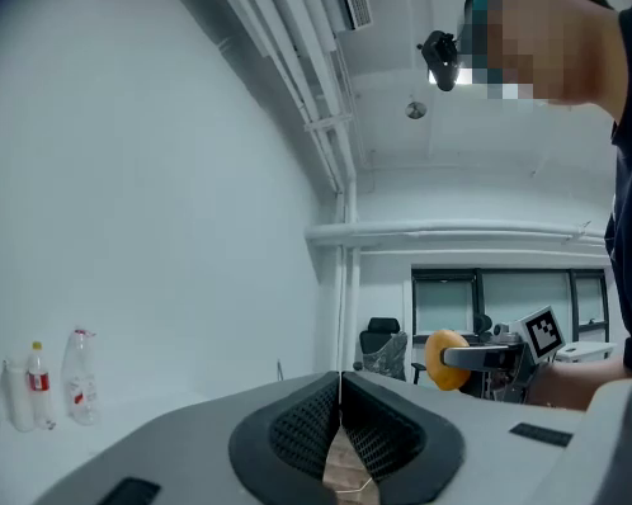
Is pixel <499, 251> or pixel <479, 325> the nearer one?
pixel <479, 325>
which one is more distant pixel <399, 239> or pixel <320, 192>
pixel <320, 192>
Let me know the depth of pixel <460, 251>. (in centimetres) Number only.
199
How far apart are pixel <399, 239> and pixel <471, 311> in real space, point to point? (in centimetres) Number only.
148
